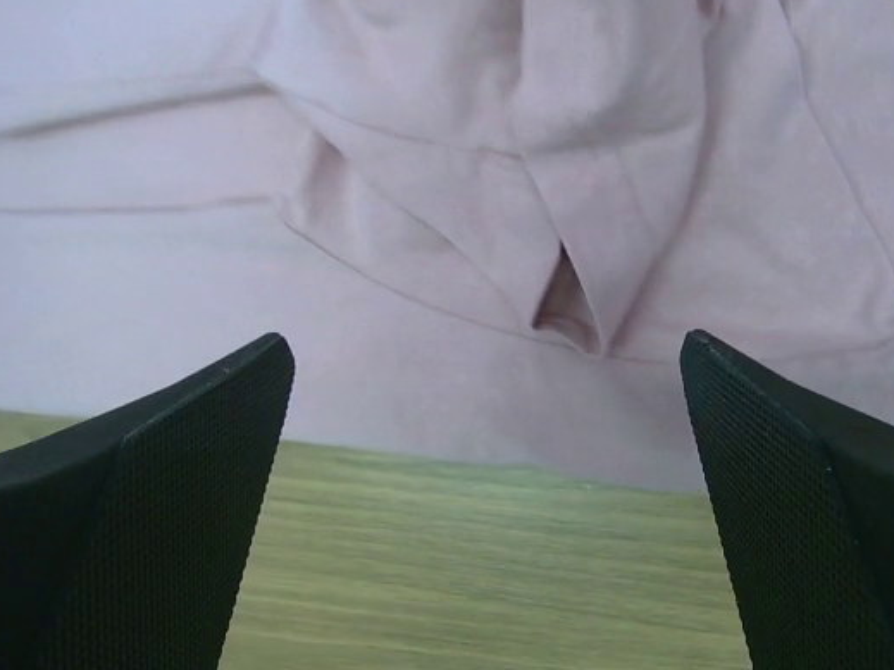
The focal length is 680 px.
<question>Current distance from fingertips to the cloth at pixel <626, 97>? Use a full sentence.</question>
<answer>The Euclidean distance from the gripper fingertips to the cloth is 108 millimetres.</answer>
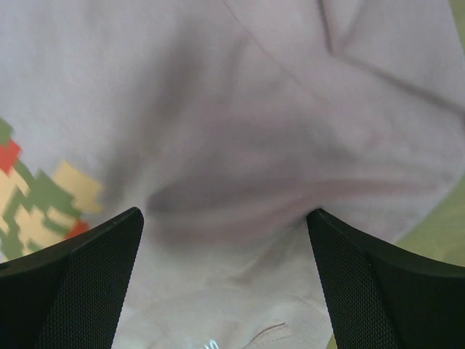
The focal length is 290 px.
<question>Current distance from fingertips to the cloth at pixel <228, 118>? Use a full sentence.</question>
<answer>The Euclidean distance from the gripper fingertips to the cloth at pixel <228, 118> is 49 millimetres.</answer>
